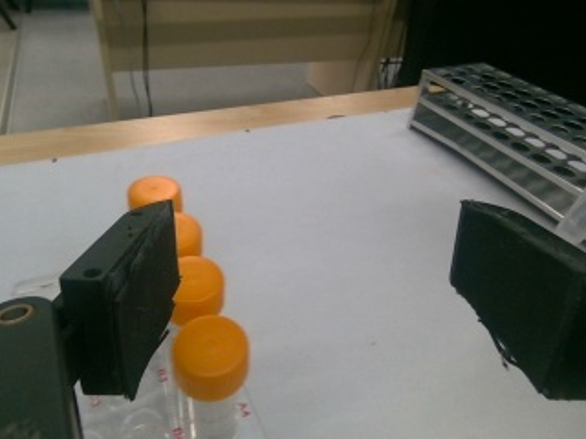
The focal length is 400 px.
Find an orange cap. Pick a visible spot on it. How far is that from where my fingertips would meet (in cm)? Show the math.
Where the fingertips would meet: at (309, 226), depth ≈ 11.2 cm
Orange cap: at (211, 341), depth ≈ 10.7 cm
Ahead = object depth - fingertip depth = 10.7 - 11.2 = -0.5 cm
Right of the fingertips ≈ -2.7 cm
Down from the fingertips ≈ 3.1 cm
Total distance = √(ahead² + right² + down²) = √((-0.5)² + (-2.7)² + 3.1²) = 4.1 cm
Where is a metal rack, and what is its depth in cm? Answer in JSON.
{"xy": [510, 119], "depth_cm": 37.8}
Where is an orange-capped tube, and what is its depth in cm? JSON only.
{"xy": [152, 189], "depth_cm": 15.7}
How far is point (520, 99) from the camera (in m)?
0.40
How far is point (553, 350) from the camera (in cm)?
7.1
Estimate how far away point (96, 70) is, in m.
2.27
